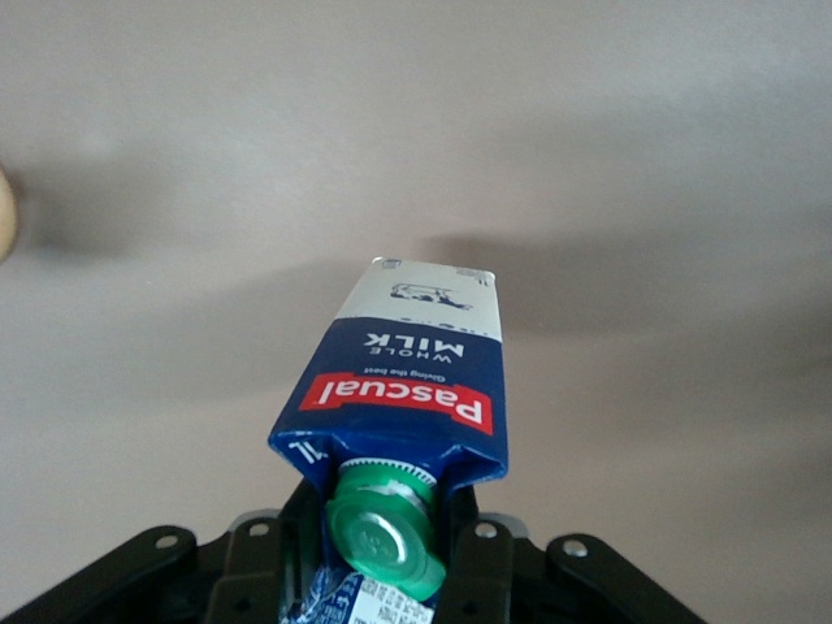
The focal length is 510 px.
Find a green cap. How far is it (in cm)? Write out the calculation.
Location: (386, 533)
Endpoints: (375, 459), (390, 586)
Size in pixels = sqrt((390 - 375)**2 + (586 - 459)**2) = 128 px
Real size ~ 3.4 cm
Depth = focal length * real size / size in pixels = 510 * 3.4 / 128 = 13.5 cm
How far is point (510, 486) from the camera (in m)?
0.47
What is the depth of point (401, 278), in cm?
24.3
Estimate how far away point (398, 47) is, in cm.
35.6
